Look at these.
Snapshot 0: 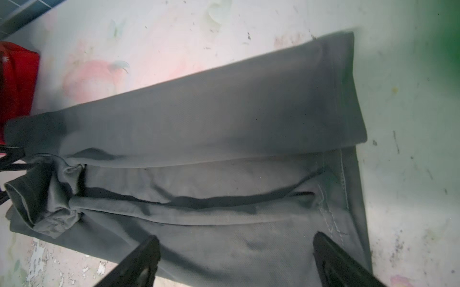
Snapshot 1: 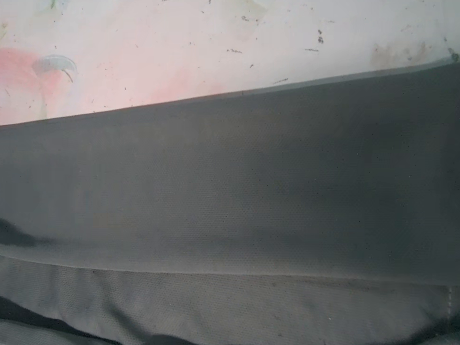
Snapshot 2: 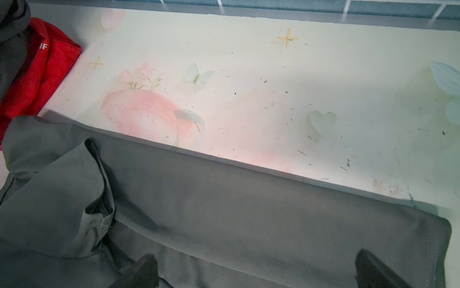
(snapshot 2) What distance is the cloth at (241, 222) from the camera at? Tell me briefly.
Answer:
That's 24.1cm.
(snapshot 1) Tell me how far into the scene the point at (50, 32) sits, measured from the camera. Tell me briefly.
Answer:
Approximately 29.4cm.
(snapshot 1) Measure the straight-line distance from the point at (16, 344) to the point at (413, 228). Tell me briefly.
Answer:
The distance is about 26.4cm.
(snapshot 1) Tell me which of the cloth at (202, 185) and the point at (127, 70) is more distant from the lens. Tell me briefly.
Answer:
Probably the point at (127, 70).
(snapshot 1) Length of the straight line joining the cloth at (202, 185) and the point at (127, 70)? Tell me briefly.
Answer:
Roughly 11.3cm in a straight line.
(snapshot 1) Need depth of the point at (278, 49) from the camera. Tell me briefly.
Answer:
Roughly 21.6cm.
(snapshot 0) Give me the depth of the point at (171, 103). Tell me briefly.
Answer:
Somewhere near 21.7cm.
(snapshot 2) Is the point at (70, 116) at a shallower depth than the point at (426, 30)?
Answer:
no
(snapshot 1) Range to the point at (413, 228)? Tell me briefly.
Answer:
Depth: 16.2cm.
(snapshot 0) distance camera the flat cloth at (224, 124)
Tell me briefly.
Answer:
Estimated at 19.1cm.
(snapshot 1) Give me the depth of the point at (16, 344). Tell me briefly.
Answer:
Somewhere near 21.0cm.
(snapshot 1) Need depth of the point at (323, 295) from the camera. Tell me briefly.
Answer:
About 17.1cm.
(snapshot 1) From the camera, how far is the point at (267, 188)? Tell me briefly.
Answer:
It's 19.4cm away.
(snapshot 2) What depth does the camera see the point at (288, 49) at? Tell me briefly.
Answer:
The depth is 30.0cm.
